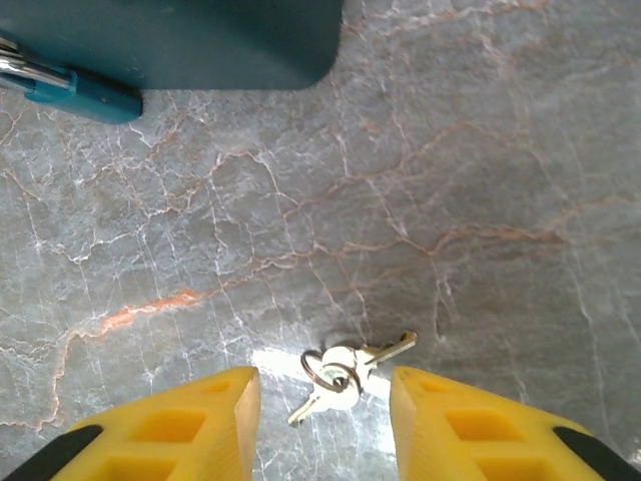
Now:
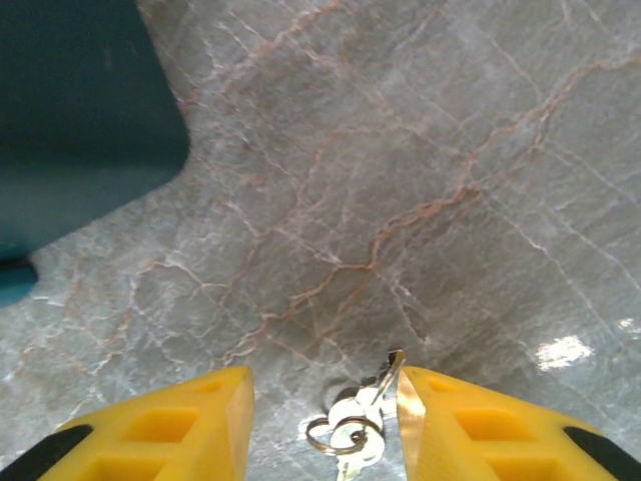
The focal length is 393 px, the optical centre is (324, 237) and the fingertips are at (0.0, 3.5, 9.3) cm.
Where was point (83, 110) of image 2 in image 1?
out of view
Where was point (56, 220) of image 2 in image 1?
[181, 73]
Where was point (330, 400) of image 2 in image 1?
[332, 341]
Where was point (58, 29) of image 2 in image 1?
out of view
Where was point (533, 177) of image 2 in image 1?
[619, 256]
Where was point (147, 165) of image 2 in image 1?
[295, 68]
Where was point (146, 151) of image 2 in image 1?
[299, 55]
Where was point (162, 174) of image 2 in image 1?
[297, 81]
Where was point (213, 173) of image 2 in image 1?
[339, 103]
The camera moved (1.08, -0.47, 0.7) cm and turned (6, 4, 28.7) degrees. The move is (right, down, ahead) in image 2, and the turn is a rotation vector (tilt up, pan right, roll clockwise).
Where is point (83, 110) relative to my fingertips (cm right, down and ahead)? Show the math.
Same point in image 1: out of view, so can't triangulate
Estimated depth: about 7.4 cm
Right of the camera = (x - centre x) * depth / focal length = (83 - 324) * 7.4 / 393 = -4.5 cm
Down from the camera = (y - centre y) * depth / focal length = (110 - 237) * 7.4 / 393 = -2.4 cm
Offset = (right, down, depth) - fingertips = (-4.5, -2.4, 7.4) - (0.0, 3.5, 9.3) = (-4.5, -5.9, -1.9) cm
Is that point where the fingertips would close? no
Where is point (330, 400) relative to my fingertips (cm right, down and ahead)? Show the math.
Same point in image 1: (332, 341)
Lens distortion: small
Without the rotation = (332, 341) rotated by (-6, -4, -28.7) degrees = (366, 374)
Parallax in x = 366 - 330 = 36 px
Pixels from centre = 366 - 324 = 42 px
Depth = (focal length * move right - pixels from centre * move ahead) / parallax = (393 * 1.08 - 42 * 0.7) / 36 = (424.44 - 29.4) / 36 = 395.04 / 36 = 11.0 cm
Right of the camera = (x - centre x) * depth / focal length = (330 - 324) * 11.0 / 393 = 0.2 cm
Down from the camera = (y - centre y) * depth / focal length = (400 - 237) * 11.0 / 393 = 4.6 cm
Offset = (right, down, depth) - fingertips = (0.2, 4.6, 11.0) - (0.0, 3.5, 9.3) = (0.2, 1.1, 1.7) cm
Is that point where the fingertips would close? maybe
